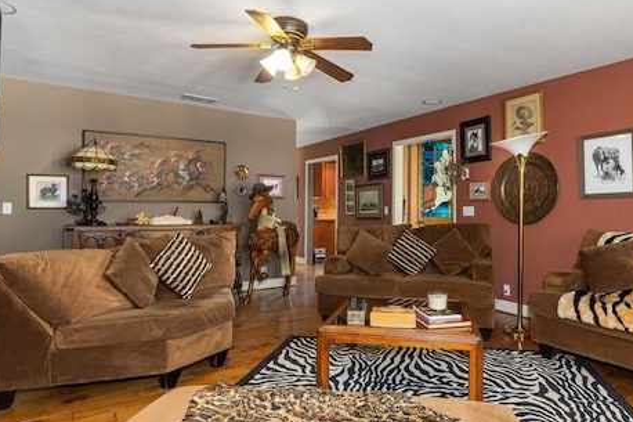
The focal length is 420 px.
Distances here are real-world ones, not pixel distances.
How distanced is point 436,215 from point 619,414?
191 inches

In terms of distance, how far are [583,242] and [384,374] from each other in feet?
6.63

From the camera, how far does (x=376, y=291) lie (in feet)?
12.5

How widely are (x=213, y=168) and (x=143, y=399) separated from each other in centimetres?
336

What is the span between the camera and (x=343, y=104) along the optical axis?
517 cm

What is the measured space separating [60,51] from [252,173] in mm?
2621

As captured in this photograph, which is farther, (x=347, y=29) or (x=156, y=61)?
(x=156, y=61)

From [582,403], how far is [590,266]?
3.53ft

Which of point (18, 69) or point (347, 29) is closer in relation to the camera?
point (347, 29)

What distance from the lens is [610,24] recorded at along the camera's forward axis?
271 cm

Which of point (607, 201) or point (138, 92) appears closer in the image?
point (607, 201)

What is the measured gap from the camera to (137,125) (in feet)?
16.7

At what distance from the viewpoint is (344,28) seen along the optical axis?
297cm

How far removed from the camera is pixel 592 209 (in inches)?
144

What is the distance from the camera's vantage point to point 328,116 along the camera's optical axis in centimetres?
586

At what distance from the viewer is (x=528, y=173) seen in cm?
423

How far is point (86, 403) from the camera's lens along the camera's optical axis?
259 centimetres

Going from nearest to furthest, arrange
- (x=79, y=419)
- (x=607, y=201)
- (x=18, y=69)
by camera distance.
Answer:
1. (x=79, y=419)
2. (x=607, y=201)
3. (x=18, y=69)

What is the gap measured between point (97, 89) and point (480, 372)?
15.5 feet

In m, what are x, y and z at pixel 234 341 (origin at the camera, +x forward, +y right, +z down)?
(3.63, -0.66, 1.06)

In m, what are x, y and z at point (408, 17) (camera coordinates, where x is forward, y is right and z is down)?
(2.75, 0.62, -1.30)

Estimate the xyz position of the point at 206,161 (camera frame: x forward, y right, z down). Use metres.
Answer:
(5.48, -1.36, -0.64)

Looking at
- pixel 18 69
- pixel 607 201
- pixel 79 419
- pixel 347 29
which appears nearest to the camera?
pixel 79 419
